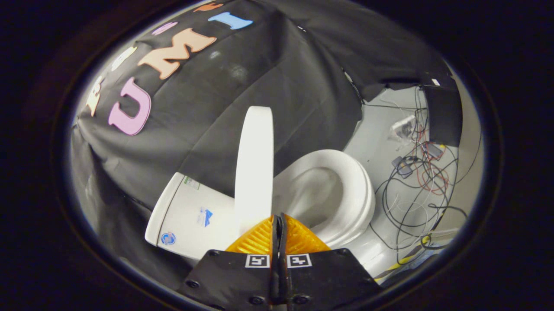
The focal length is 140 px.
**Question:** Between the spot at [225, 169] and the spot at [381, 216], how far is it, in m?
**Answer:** 0.755 metres

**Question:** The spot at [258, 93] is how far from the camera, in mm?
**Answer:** 605 millimetres

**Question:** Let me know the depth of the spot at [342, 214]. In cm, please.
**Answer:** 24.8 centimetres

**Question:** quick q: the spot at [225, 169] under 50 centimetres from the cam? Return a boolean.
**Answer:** false

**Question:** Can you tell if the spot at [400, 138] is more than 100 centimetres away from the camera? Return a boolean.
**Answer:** false

